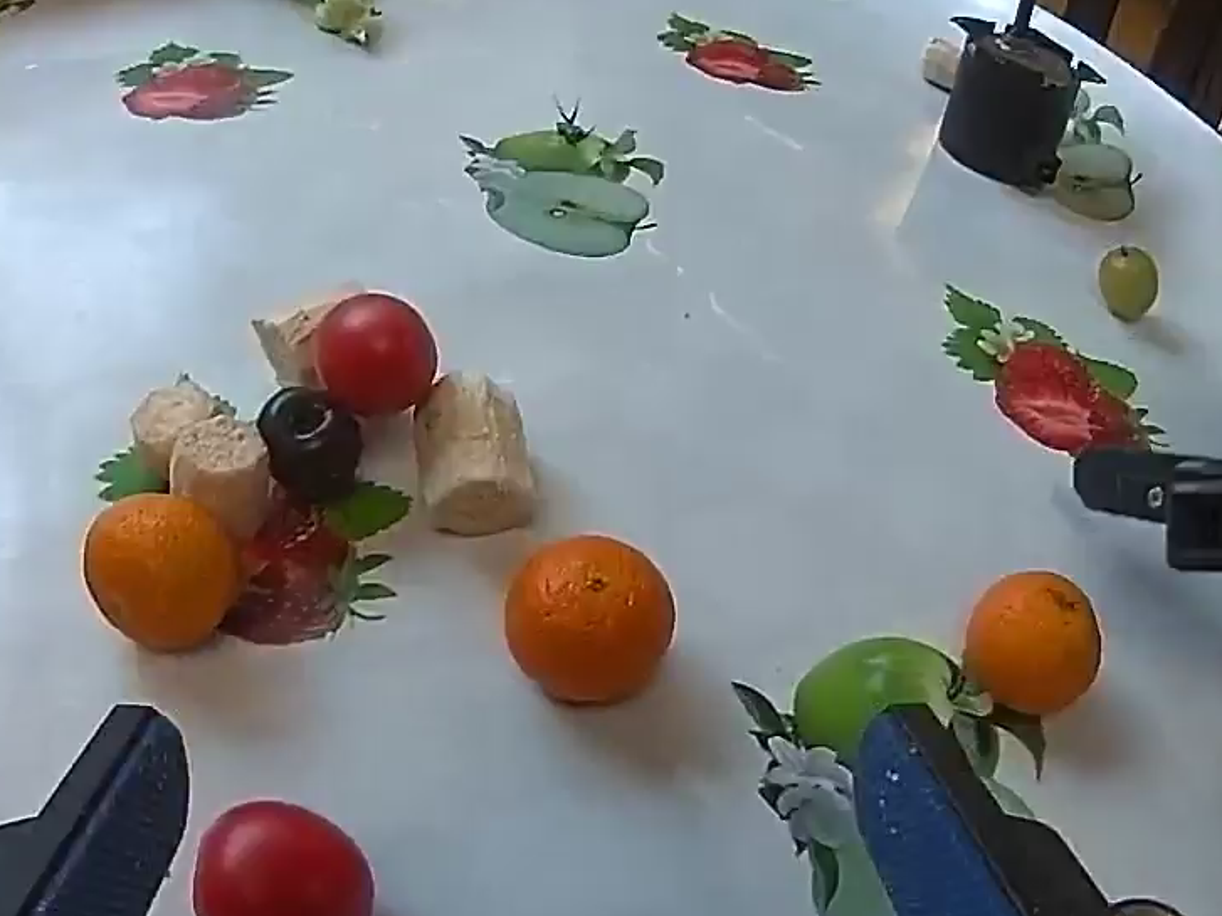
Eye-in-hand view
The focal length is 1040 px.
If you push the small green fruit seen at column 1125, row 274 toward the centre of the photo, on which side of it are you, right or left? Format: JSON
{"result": "right"}
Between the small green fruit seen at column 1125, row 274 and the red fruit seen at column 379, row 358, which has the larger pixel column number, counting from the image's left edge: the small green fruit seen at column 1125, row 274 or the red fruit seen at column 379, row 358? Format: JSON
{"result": "the small green fruit"}
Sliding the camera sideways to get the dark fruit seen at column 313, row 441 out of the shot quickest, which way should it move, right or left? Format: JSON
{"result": "right"}
